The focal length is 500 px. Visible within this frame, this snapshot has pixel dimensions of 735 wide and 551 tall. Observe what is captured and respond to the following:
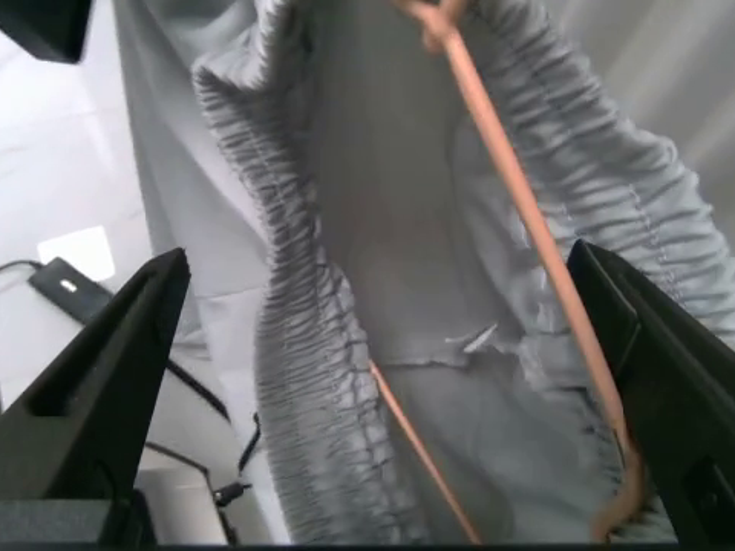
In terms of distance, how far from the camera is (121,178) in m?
1.390

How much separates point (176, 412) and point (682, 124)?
1.247 metres

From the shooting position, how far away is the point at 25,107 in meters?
1.441

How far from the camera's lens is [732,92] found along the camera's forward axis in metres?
0.935

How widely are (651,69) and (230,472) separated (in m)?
1.229

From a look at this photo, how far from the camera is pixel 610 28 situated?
3.577 feet

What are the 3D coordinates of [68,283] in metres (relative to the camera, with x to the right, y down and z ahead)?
(-0.731, 0.020, 1.158)

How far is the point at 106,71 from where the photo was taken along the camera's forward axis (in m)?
1.583

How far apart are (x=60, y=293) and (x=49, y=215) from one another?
10.80 inches

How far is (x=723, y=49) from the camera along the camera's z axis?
3.024 feet

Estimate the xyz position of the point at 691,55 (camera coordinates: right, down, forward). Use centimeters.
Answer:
(61.9, -42.1, 97.0)

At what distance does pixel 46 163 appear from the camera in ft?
4.459

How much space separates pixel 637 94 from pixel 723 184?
257 mm

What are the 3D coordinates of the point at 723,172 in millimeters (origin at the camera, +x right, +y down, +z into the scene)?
(697, -203, 998)

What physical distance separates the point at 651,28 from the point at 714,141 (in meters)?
0.261

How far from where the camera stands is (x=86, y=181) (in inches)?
53.49

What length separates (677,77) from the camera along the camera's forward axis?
100.7cm

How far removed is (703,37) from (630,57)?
15.5 cm
